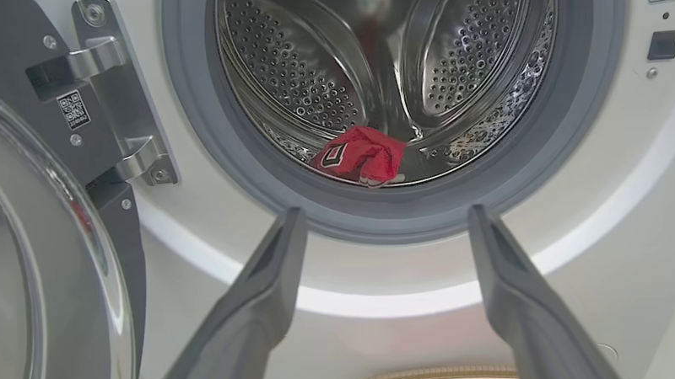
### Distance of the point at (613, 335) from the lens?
40.1 cm.

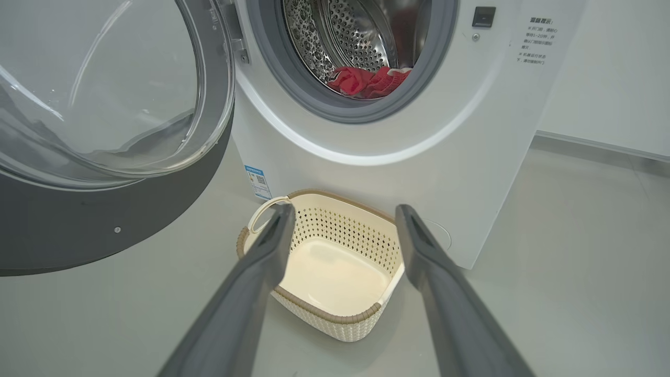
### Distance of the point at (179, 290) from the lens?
51.3 cm.

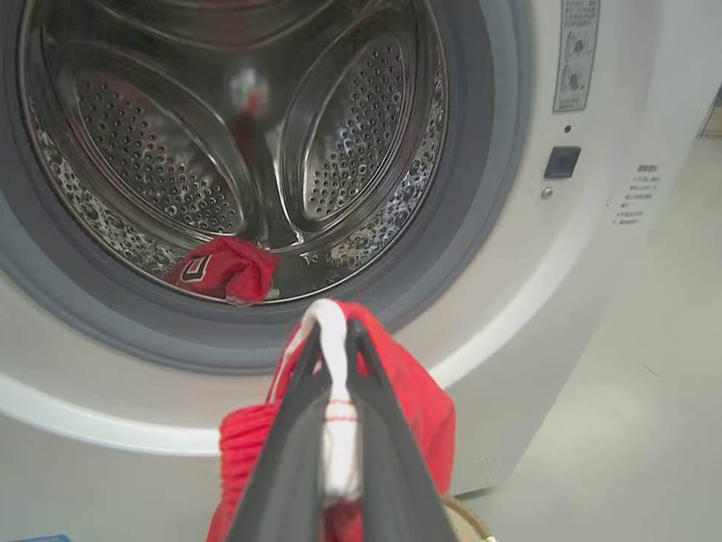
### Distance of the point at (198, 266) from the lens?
30.9 cm.

